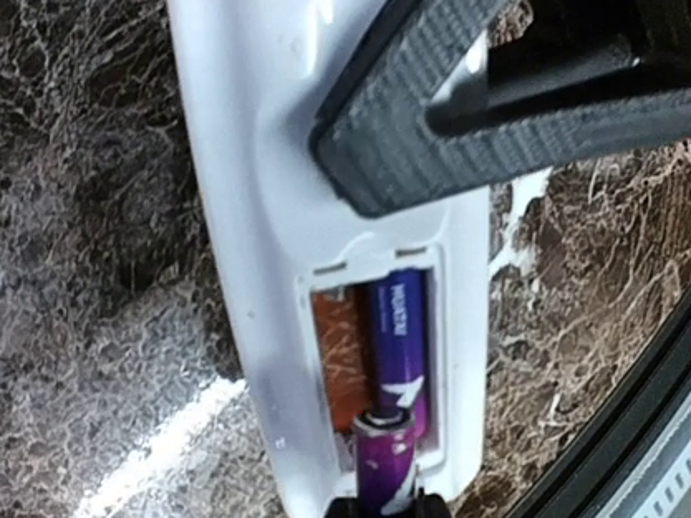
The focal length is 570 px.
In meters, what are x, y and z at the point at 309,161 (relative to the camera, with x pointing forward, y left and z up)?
(0.081, 0.005, 0.014)

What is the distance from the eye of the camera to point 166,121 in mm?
150

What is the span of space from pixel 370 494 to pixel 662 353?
0.751ft

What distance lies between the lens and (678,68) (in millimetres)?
78

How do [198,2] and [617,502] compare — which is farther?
[617,502]

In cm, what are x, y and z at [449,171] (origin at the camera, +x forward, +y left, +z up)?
(7.8, -1.5, 1.2)

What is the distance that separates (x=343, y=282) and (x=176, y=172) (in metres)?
0.083

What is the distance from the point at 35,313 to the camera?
0.144 m

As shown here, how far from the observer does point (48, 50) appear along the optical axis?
13.4 centimetres

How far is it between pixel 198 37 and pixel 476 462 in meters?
0.110

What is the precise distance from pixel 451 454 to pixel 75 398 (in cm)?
10.8

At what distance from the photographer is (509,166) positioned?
79 millimetres

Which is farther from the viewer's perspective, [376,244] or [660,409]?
[660,409]

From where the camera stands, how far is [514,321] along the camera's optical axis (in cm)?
20.9

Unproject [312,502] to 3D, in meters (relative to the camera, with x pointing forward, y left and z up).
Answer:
(0.118, 0.008, -0.054)

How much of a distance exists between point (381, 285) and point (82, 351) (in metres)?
0.101

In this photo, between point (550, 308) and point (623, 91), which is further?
point (550, 308)

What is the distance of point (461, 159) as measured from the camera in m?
0.077

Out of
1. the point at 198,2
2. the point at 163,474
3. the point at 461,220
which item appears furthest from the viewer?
the point at 163,474

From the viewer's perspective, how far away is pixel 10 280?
140 mm

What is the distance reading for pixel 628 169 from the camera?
0.729 ft

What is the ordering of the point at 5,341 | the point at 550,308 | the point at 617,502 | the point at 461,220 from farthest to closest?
1. the point at 617,502
2. the point at 550,308
3. the point at 5,341
4. the point at 461,220

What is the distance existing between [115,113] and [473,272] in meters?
0.106
